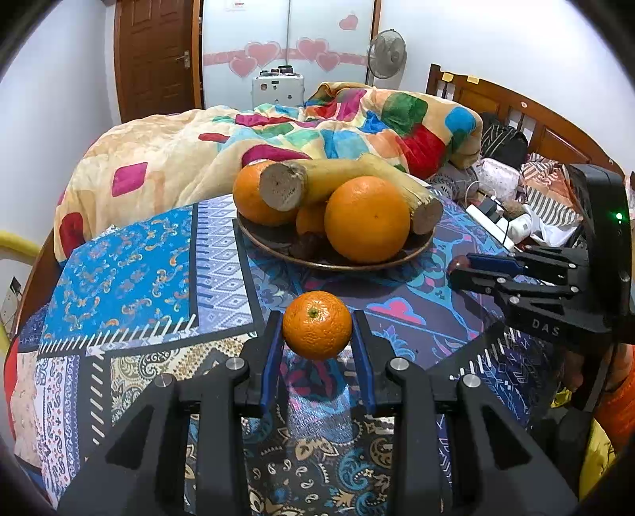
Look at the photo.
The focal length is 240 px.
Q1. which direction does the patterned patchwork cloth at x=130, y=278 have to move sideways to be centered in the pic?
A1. right

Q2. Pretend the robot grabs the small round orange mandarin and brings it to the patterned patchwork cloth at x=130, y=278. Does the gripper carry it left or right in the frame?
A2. left

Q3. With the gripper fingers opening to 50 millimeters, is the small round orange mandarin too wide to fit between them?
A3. no

